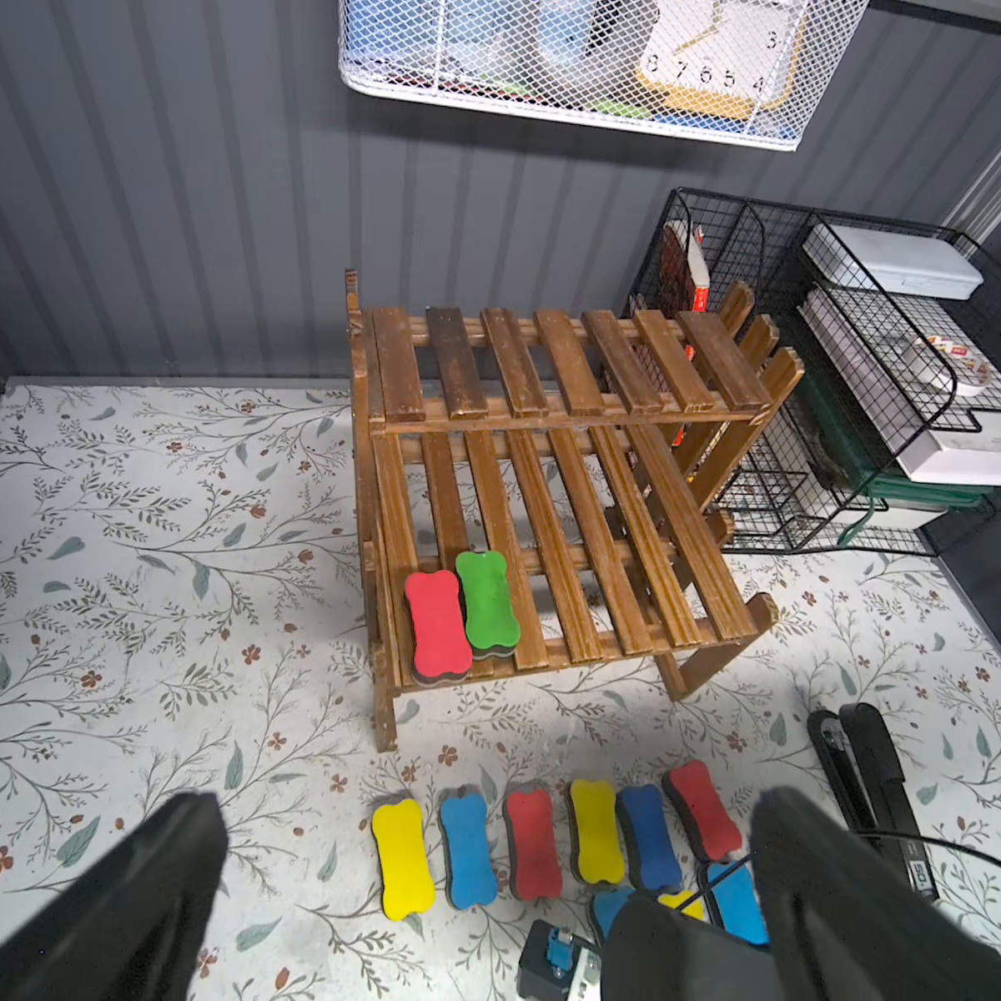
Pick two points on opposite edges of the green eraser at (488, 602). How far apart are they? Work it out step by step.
True span ~ 6.8 cm
Edges: (480, 552), (496, 651)
Span in pixels = sqrt((496 - 480)**2 + (651 - 552)**2) = 100 px
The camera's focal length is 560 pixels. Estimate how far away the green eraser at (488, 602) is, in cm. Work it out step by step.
Depth = focal length * true span / span in pixels = 560 * 6.8 / 100 = 38.1 cm
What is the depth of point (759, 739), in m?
0.54
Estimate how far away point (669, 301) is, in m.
0.67
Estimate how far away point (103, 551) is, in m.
0.54
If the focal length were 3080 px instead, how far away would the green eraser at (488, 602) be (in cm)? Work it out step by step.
Depth = focal length * true span / span in pixels = 3080 * 6.8 / 100 = 209.4 cm
